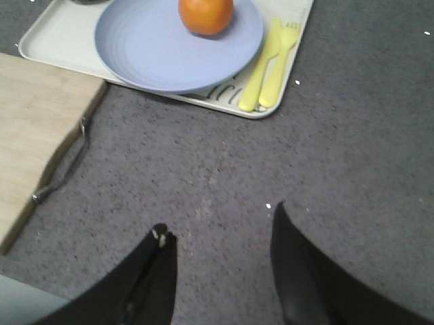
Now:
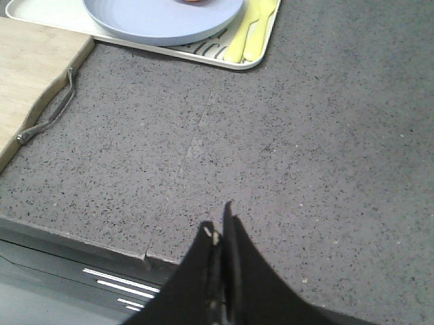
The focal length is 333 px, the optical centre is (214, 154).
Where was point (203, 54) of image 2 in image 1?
[216, 98]
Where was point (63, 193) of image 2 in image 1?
[76, 257]
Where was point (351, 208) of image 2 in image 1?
hidden
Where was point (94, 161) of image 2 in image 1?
[106, 222]
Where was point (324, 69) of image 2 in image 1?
[344, 116]
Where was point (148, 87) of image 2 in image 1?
[160, 137]
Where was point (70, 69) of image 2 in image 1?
[83, 119]
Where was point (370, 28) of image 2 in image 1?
[399, 63]
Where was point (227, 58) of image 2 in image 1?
[241, 107]
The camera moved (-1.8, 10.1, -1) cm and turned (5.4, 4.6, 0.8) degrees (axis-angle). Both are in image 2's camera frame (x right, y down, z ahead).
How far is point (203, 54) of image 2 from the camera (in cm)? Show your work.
Match in image 1: (216, 98)
Lens distortion: small
With the camera's turn undone = (216, 98) rotated by (-5.4, -4.6, -0.8) degrees = (189, 130)
Parallax in y = 130 - 54 = 76 px
Pixels from centre = 130 - 154 = -24 px
Depth = (focal length * move down - pixels from centre * move ahead) / parallax = (333 * 10.1 - (-24) * (-1)) / 76 = (3363.3 - 24) / 76 = 3339.3 / 76 = 43.9 cm
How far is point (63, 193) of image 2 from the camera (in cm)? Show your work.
Match in image 1: (76, 257)
Lens distortion: small
With the camera's turn undone = (76, 257) rotated by (-5.4, -4.6, -0.8) degrees = (40, 300)
Parallax in y = 300 - 193 = 107 px
Pixels from centre = 300 - 154 = 146 px
Depth = (focal length * move down - pixels from centre * move ahead) / parallax = (333 * 10.1 - 146 * (-1)) / 107 = (3363.3 - (-146)) / 107 = 3509.3 / 107 = 32.8 cm
